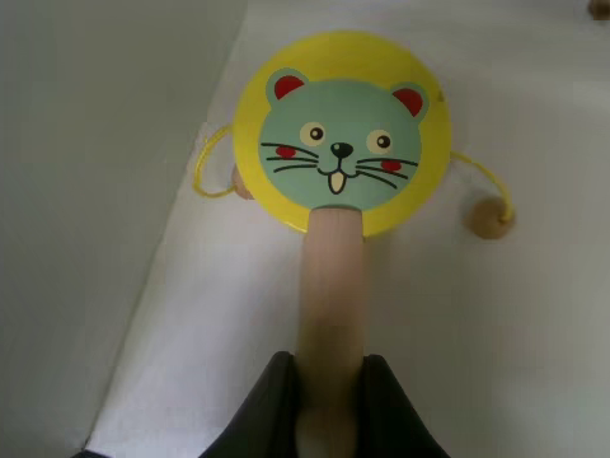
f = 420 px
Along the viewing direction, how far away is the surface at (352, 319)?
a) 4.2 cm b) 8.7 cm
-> b)
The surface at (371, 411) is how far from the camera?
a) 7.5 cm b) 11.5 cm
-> a)
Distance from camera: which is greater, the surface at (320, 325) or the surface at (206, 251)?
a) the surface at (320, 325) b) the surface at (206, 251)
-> b)
